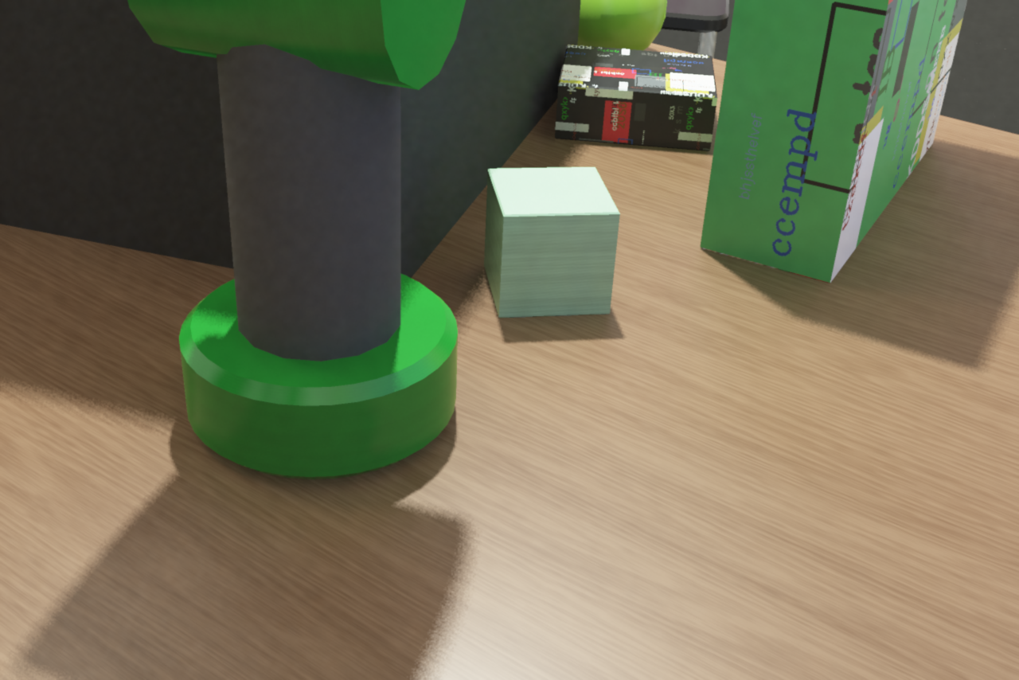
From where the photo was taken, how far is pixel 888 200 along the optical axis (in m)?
0.59

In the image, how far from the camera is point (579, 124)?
641 millimetres

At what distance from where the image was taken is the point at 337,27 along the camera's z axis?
0.31 metres

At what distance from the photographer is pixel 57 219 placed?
51.9cm

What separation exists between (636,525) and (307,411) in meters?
0.11

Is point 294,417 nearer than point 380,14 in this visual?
No

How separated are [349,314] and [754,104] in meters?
0.21

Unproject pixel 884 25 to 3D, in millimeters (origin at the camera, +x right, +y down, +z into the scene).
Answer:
(143, -120, 459)

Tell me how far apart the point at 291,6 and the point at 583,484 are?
0.17 m

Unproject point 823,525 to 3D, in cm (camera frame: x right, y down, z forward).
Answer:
(9.8, 5.8, 37.6)

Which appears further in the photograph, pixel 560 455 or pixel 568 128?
pixel 568 128

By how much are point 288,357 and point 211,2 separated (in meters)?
0.11

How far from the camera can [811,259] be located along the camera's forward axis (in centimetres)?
51.6

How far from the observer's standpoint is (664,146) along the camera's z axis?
2.106 feet

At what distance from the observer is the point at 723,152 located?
1.688 ft

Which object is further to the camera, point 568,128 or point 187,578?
point 568,128

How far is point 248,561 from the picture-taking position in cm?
35.0
